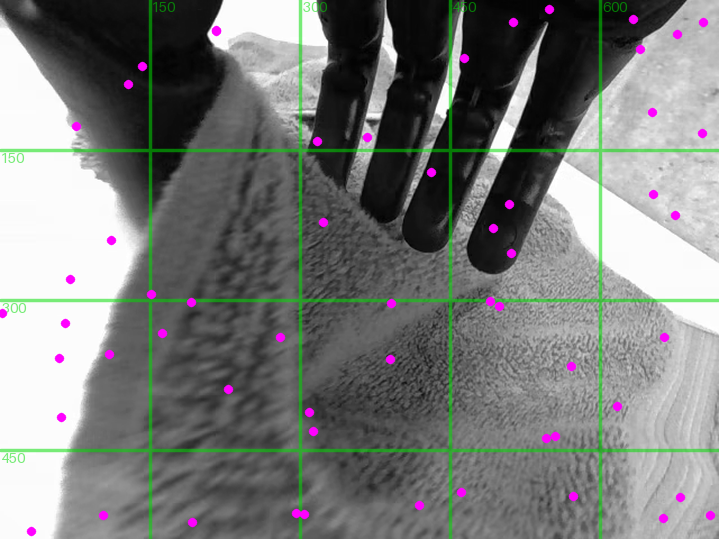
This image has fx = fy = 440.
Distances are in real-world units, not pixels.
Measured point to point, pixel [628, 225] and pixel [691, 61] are 21.4 cm apart.
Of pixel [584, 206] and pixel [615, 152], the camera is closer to pixel [584, 206].
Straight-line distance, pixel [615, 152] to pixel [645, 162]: 4.0 cm.
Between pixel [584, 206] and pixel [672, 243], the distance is 12.1 cm.
